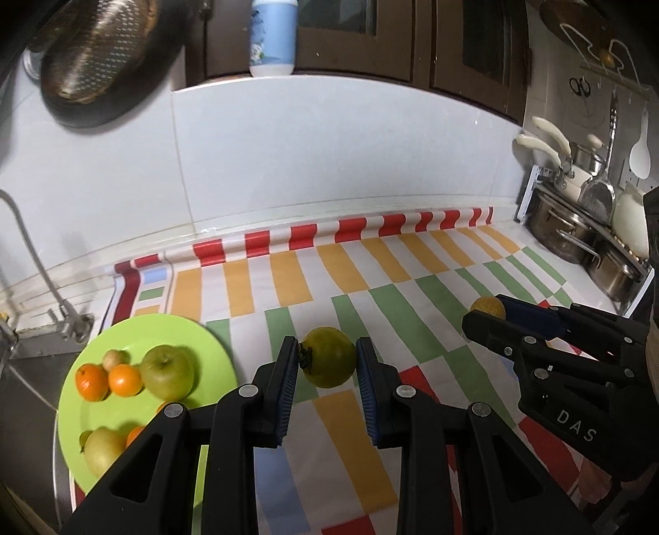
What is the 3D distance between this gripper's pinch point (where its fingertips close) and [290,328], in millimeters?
135

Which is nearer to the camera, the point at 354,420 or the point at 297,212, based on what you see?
the point at 354,420

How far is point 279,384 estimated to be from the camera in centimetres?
8.3

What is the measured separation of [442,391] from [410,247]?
0.787 ft

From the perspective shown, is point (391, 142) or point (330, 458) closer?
point (330, 458)

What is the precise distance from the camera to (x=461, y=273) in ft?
1.109

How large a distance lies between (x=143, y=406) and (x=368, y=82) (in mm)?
454

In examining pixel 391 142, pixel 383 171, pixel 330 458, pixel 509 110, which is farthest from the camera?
pixel 509 110

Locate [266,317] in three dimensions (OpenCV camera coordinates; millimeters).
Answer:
(-65, 41, 269)

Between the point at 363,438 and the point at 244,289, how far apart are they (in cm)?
21.8

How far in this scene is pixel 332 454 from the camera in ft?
0.530

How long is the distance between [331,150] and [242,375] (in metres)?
0.297

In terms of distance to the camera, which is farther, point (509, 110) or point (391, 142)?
point (509, 110)

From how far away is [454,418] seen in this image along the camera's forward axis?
6.7 centimetres

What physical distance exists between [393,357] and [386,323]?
44mm

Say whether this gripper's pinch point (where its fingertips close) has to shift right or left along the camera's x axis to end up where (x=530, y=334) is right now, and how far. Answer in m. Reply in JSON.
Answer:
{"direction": "right", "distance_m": 0.103}

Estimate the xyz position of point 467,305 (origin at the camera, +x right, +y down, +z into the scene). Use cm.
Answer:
(18.0, 3.3, 28.8)

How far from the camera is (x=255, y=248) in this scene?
1.153ft

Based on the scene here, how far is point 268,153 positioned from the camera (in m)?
0.292

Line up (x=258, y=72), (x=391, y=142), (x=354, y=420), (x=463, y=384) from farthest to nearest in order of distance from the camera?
(x=391, y=142) > (x=258, y=72) > (x=463, y=384) > (x=354, y=420)

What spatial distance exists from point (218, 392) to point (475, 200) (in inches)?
21.90

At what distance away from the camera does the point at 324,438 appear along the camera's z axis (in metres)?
0.172

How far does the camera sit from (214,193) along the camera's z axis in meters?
0.299

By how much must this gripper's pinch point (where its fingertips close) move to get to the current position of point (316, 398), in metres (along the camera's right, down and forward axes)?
(-0.009, 0.067, 0.069)

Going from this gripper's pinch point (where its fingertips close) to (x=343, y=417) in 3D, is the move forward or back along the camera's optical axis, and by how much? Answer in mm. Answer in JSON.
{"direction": "forward", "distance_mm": 56}

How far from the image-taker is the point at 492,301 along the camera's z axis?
13.7cm

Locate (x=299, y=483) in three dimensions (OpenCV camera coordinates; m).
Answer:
(-0.020, 0.151, 0.141)
